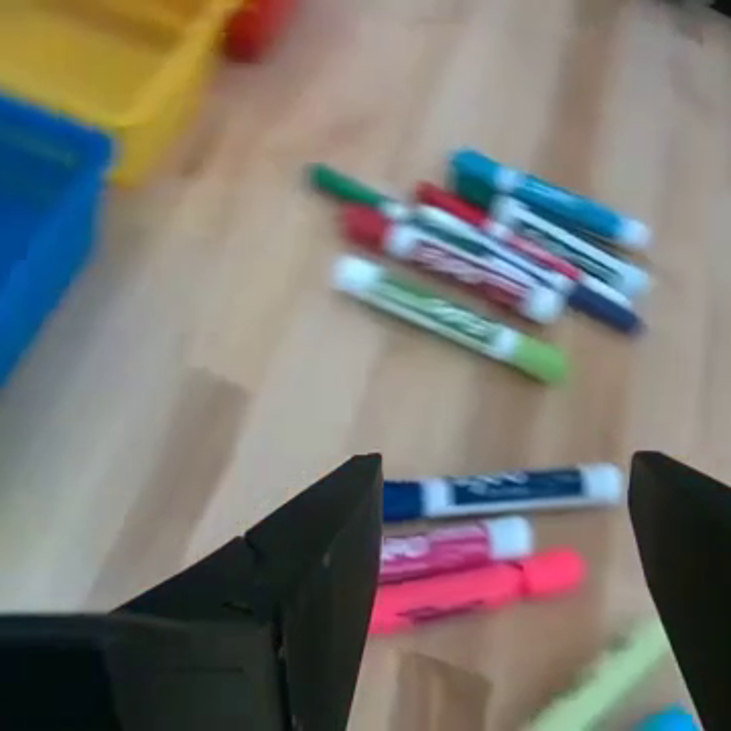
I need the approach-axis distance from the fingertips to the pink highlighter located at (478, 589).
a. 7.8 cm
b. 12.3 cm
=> b. 12.3 cm
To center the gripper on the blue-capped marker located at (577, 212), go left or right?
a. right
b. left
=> a. right
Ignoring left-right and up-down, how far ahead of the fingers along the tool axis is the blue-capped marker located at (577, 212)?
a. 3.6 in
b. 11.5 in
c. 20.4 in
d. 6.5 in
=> b. 11.5 in
